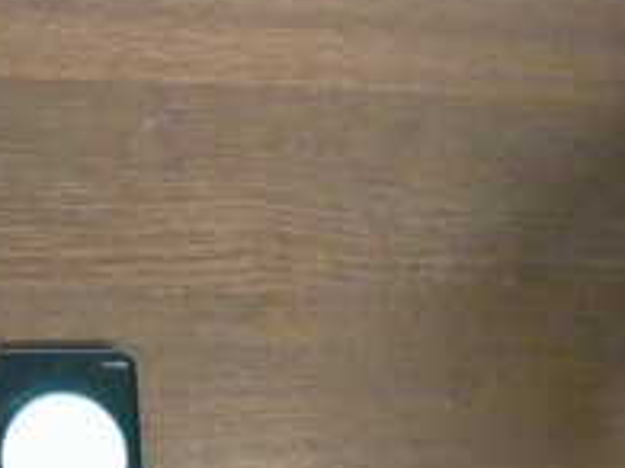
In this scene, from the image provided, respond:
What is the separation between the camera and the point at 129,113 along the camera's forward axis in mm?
512

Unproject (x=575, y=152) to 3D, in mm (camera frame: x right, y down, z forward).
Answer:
(138, -42, 630)

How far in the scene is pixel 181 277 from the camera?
500 millimetres

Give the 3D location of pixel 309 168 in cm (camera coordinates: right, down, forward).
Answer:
(-0.5, -3.3, 55.0)

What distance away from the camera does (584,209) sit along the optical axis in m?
0.622

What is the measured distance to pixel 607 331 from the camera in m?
0.605

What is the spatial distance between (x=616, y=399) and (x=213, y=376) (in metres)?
0.229

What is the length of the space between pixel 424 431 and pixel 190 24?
23.6 centimetres

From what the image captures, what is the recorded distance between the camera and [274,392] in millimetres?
504

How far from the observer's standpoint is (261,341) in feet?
1.672

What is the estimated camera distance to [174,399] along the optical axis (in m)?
0.481

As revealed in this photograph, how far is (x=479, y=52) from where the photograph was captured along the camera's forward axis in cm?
62.0

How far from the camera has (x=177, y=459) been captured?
47.3cm

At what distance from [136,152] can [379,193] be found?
132mm

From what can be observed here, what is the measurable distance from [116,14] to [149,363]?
6.95 inches

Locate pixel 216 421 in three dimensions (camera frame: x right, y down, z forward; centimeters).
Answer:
(-4.6, 8.8, 48.7)

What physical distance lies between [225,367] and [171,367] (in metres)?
0.027

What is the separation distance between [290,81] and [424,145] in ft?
0.265
